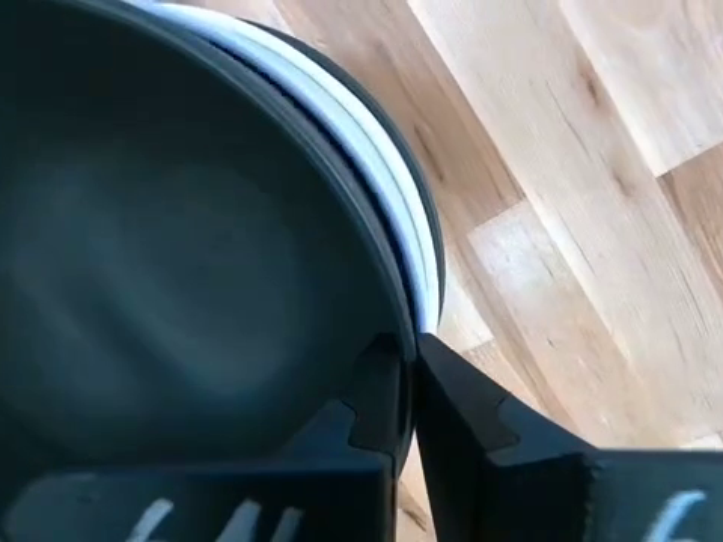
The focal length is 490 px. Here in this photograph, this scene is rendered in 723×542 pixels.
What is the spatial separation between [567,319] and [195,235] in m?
0.164

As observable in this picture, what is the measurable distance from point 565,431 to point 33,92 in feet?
0.441

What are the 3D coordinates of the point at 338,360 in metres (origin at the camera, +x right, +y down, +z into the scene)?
(-0.006, 0.025, 0.135)

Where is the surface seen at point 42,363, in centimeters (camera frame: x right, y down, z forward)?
(-9.8, 2.8, 14.9)

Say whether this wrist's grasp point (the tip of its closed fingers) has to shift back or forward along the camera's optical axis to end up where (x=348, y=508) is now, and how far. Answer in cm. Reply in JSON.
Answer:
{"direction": "back", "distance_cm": 7.3}

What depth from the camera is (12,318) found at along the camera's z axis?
14.5cm

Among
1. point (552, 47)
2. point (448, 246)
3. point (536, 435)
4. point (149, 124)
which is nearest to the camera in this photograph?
point (536, 435)

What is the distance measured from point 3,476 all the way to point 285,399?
0.086m

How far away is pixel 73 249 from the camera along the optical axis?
14.0cm

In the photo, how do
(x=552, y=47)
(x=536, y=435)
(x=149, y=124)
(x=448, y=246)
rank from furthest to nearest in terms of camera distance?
1. (x=448, y=246)
2. (x=552, y=47)
3. (x=149, y=124)
4. (x=536, y=435)

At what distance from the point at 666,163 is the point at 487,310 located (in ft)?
0.306

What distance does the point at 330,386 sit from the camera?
13.7 cm

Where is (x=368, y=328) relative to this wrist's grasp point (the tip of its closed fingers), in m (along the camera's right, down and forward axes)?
(-0.009, -0.004, 0.018)

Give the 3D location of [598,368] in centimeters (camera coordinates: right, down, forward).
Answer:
(10.9, 4.4, 22.2)

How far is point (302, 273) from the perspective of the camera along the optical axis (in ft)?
0.434

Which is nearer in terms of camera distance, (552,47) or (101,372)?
(101,372)

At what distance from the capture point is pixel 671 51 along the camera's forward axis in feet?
0.579

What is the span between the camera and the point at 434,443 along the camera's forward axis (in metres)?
0.080

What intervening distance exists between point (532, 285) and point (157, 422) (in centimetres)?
15.9

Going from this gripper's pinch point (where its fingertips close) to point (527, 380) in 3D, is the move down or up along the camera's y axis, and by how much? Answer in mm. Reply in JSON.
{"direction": "down", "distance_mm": 33}

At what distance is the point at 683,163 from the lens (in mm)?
187

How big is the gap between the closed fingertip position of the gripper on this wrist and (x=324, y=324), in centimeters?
3.3

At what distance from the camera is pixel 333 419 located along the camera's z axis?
0.222ft

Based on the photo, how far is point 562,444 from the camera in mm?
60

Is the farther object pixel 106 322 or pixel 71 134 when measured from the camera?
pixel 106 322

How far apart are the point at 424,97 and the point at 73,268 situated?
14.4 centimetres
